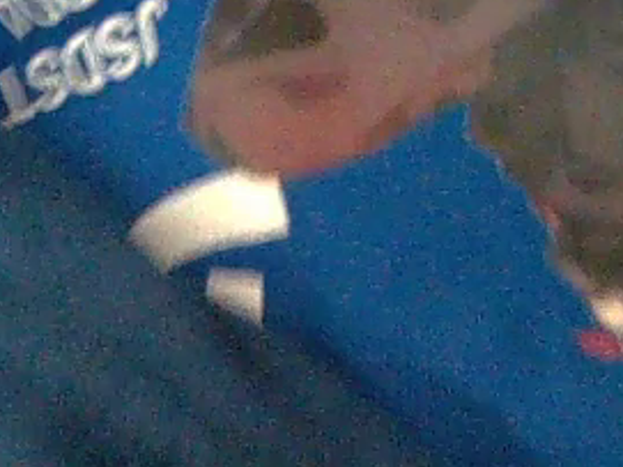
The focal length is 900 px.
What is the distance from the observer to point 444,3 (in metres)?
0.10

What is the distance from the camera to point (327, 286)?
0.10 meters

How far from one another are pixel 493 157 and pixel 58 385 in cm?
5.7

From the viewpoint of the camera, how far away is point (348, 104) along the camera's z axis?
0.330 feet

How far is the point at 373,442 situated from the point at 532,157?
3.6 centimetres

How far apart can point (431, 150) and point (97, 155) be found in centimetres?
4.0

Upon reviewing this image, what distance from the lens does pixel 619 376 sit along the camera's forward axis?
99 millimetres

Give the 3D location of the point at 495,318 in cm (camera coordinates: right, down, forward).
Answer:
(2.0, 1.0, 10.1)

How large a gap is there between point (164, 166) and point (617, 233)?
2.00 inches

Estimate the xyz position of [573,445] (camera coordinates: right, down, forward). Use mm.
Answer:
(30, 24, 102)

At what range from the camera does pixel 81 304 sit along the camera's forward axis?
10.6 cm

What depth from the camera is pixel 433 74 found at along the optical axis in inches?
3.86

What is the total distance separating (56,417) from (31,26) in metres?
0.05

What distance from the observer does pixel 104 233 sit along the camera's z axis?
0.11 meters

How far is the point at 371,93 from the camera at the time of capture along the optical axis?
0.10 metres

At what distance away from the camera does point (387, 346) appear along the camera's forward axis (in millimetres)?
104

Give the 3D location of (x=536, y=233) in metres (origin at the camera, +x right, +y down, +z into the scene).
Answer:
(0.024, 0.000, 0.098)
